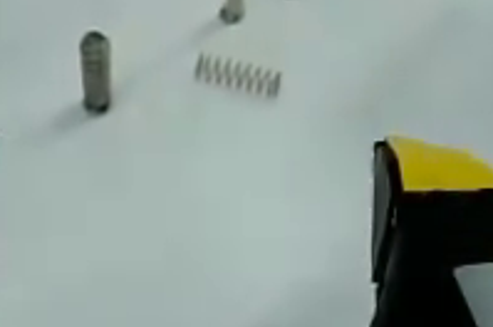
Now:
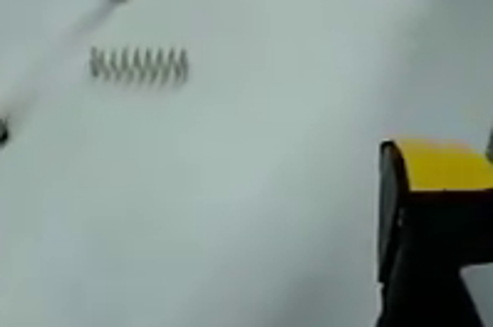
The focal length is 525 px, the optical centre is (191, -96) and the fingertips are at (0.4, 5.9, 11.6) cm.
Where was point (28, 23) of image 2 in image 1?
[146, 21]
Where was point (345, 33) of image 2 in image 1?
[420, 90]
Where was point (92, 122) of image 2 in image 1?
[192, 115]
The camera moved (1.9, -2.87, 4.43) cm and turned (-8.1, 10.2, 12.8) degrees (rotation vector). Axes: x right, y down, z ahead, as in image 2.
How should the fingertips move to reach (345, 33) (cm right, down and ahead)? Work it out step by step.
In image 1: (420, 90)
Lens distortion: too large to triangulate
Estimated depth ≈ 28.9 cm
Right of the camera ≈ 8.9 cm
Down from the camera ≈ 7.5 cm
Offset = (right, down, depth) − fingertips = (8.9, 7.5, 28.9) − (0.4, 5.9, 11.6) = (8.5, 1.6, 17.3) cm
Would closing now pinch that exact spot? no
